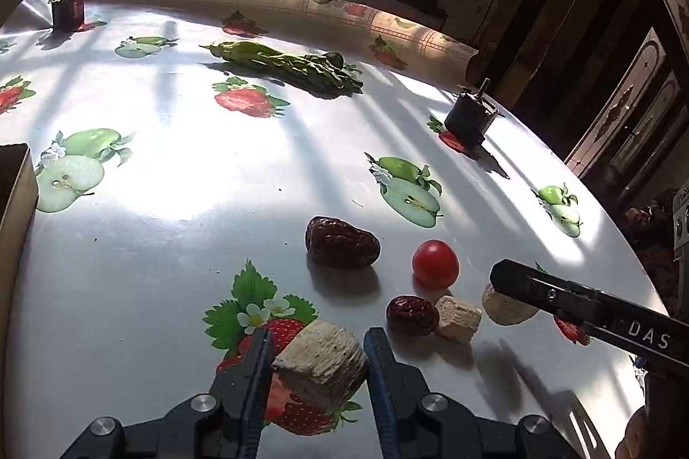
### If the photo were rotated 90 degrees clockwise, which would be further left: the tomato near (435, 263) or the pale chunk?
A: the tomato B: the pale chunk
B

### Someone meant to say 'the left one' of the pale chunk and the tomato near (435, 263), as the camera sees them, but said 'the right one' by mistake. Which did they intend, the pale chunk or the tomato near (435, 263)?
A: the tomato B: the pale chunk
B

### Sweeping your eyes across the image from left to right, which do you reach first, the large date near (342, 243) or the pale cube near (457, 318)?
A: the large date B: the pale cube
A

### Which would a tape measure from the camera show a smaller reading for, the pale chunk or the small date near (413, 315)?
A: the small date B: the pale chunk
B

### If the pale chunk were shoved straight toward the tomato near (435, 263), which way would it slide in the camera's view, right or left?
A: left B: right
B

